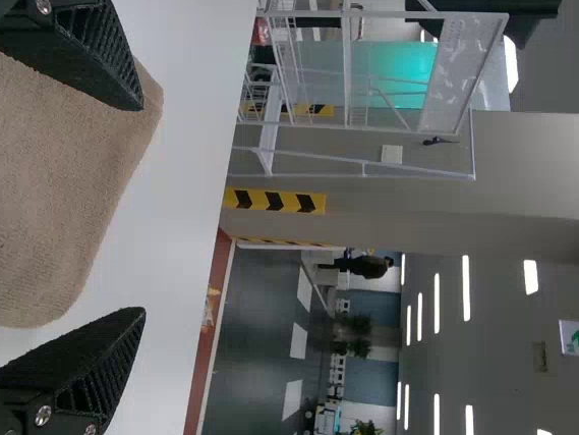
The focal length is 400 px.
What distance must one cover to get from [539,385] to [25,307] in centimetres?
439.9

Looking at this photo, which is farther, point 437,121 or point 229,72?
point 437,121

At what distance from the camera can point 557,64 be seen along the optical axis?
3652 millimetres

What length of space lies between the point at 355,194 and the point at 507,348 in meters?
3.362

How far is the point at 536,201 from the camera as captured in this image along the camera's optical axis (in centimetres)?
209.6

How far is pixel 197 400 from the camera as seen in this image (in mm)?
2856

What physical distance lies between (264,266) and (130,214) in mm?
4127

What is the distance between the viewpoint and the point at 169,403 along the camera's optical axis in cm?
50.7

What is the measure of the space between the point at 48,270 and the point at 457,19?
143.4 centimetres

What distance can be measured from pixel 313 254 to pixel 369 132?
4.916m

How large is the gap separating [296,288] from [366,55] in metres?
4.577

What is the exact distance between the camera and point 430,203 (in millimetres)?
2195

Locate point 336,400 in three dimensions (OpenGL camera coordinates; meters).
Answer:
(1.209, -4.728, -10.372)

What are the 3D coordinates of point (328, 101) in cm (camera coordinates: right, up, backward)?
(24.6, 73.9, -252.0)

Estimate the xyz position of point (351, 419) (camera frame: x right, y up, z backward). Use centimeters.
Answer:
(157.6, -512.0, -1019.5)

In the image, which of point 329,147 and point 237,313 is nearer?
point 329,147

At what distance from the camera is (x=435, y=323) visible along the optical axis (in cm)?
817.3

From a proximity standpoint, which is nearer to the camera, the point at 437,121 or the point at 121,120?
the point at 121,120

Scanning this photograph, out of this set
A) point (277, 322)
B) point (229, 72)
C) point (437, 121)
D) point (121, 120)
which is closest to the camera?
point (121, 120)

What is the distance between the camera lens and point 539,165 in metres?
2.161

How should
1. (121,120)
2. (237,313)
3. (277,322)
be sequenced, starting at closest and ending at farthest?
1. (121,120)
2. (237,313)
3. (277,322)

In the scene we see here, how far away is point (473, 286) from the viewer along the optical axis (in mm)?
5853

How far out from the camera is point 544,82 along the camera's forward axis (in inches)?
151.87
